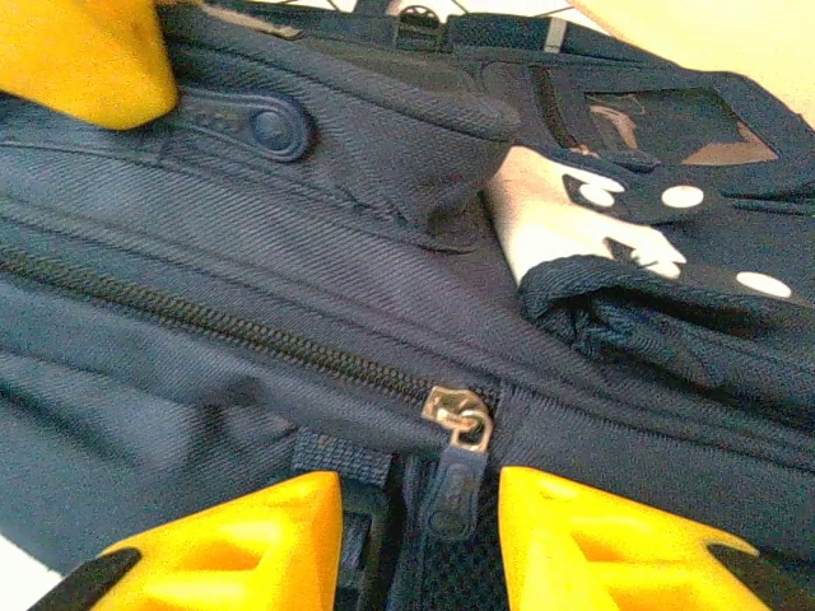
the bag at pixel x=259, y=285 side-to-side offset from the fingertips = left 3.2 cm
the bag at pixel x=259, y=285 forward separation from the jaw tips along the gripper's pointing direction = 2.5 cm
